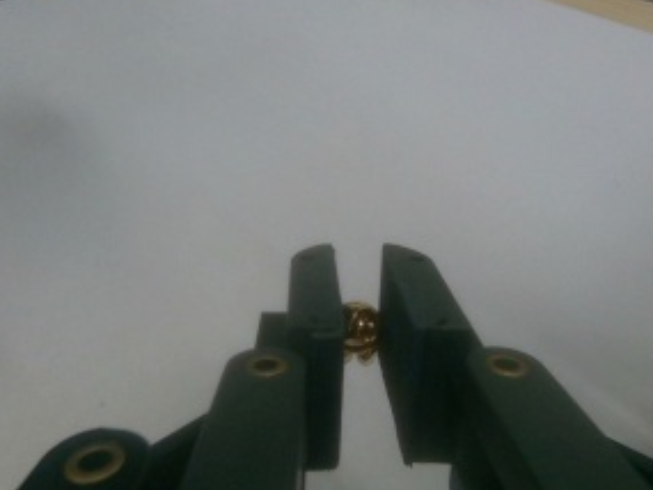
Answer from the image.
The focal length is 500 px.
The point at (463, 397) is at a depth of 0.071 m.
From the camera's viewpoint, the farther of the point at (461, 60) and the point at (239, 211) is the point at (461, 60).
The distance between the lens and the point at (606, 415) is 0.153 m.
